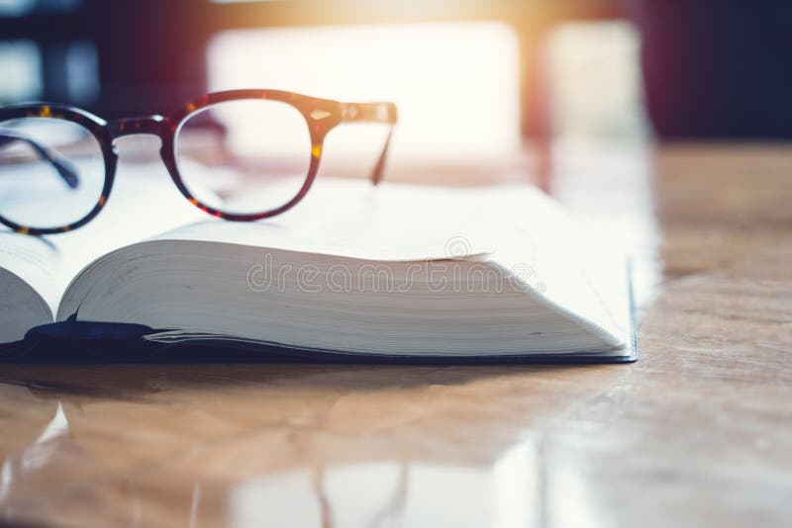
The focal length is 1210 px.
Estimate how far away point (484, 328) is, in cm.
34.4
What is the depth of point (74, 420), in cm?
31.0
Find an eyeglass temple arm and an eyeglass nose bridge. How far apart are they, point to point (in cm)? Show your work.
Eyeglass temple arm: at (373, 117), depth: about 43.0 cm
Eyeglass nose bridge: at (136, 127), depth: about 41.3 cm
Difference across the image: about 8.1 cm
Depth difference = 43.0 - 41.3 = 1.7 cm
Distance = sqrt(difference across the image^2 + depth difference^2) = sqrt(8.1^2 + 1.7^2) = 8.3 cm
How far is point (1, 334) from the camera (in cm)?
35.6
